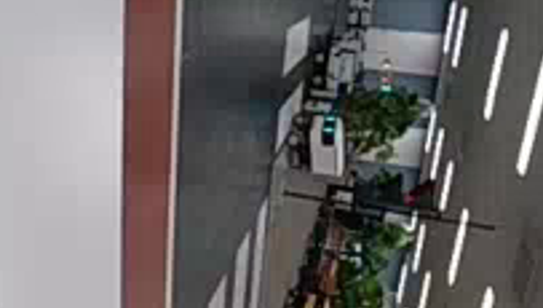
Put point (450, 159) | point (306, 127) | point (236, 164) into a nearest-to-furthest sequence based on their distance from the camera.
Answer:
point (236, 164), point (306, 127), point (450, 159)

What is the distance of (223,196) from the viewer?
4.819m

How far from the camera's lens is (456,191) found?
10464 mm

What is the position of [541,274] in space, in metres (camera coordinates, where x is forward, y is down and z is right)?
(5.310, 1.063, 2.360)

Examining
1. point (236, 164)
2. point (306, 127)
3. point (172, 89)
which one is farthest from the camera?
point (306, 127)

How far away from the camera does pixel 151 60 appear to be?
2973 millimetres

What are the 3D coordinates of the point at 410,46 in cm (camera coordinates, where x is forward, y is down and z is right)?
(1527.5, -274.2, 351.3)

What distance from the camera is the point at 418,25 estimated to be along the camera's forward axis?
1510.4 cm

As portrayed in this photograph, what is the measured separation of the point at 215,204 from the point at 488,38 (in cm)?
670.1

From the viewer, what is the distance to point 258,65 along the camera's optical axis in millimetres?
5467

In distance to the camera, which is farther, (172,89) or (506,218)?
(506,218)

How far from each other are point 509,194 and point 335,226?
787.8cm

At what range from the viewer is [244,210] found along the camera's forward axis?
5700mm

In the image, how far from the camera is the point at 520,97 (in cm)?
704.1

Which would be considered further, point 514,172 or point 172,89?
point 514,172

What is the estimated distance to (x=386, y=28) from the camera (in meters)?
15.268

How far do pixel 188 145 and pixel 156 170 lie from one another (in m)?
0.514

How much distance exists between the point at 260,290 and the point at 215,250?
2554 millimetres

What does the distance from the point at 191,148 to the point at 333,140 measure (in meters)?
4.088

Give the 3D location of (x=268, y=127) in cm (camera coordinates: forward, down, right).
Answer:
(639.3, -29.2, -4.7)

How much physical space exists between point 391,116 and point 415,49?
6317mm

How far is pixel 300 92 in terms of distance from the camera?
8497 millimetres

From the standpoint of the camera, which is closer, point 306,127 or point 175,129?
point 175,129
